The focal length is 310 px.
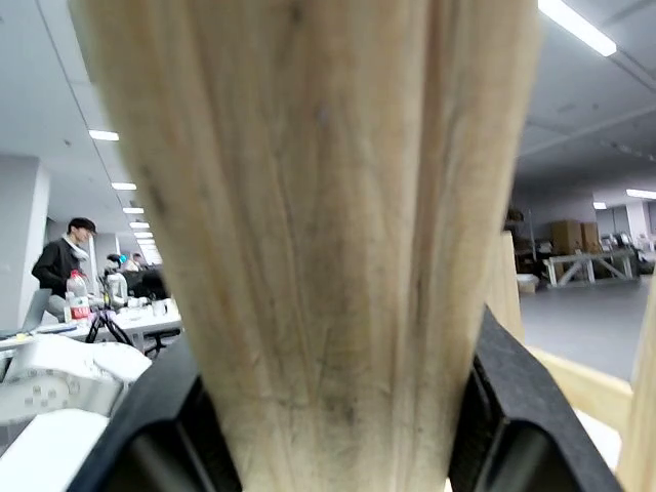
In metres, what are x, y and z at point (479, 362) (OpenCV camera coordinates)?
(0.027, 0.019, 0.059)

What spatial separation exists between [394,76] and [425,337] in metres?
0.040

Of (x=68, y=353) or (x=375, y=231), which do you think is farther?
(x=68, y=353)

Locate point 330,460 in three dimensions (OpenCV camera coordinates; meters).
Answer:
(-0.002, 0.040, 0.063)

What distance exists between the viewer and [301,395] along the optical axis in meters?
0.057

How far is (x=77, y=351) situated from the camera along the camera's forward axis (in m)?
0.312

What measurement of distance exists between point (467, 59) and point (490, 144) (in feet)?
0.036

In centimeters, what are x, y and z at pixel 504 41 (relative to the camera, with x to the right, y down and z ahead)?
(2.1, -2.8, 3.9)

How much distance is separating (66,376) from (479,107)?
14.85 inches

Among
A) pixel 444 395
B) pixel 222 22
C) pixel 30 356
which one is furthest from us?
pixel 30 356

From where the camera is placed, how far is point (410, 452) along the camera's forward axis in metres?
0.063

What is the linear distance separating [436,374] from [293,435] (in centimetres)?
3.0

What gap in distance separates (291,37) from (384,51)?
0.011 meters

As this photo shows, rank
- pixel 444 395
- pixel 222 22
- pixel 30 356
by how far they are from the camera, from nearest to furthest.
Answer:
pixel 222 22
pixel 444 395
pixel 30 356

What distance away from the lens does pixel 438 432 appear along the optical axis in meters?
0.062

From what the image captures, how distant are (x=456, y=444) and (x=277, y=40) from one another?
7.5 centimetres

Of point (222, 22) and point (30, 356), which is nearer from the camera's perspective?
point (222, 22)

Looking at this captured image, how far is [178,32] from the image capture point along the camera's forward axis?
0.121 feet

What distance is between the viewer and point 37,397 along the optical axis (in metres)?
0.278

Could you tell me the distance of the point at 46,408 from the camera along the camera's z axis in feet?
0.923

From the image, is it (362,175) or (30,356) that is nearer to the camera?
(362,175)

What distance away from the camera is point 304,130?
41 mm

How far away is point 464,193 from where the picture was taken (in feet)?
0.151
